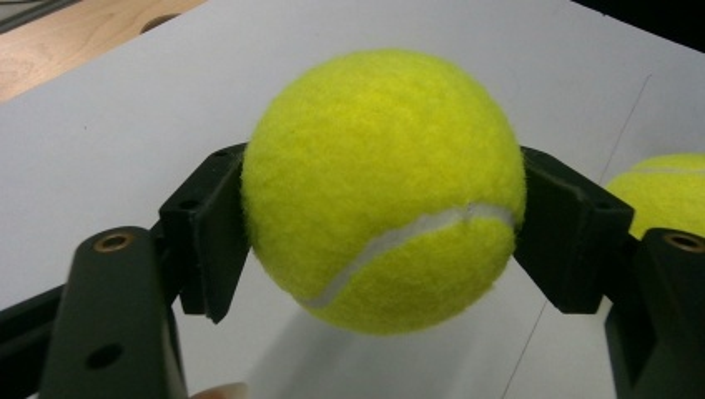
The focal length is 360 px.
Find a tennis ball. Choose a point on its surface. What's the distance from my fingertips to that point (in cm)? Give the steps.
Where the fingertips would meet: at (368, 184), depth: about 10.8 cm
Tennis ball: at (383, 167), depth: about 6.7 cm
Ahead = object depth - fingertip depth = 6.7 - 10.8 = -4.1 cm
Right of the fingertips: about 0.1 cm
Down from the fingertips: about -0.1 cm
Total distance = sqrt(ahead^2 + right^2 + down^2) = sqrt((-4.1)^2 + 0.1^2 + (-0.1)^2) = 4.1 cm
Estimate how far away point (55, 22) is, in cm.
28.6
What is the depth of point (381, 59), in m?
0.08
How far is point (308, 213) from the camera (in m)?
0.07
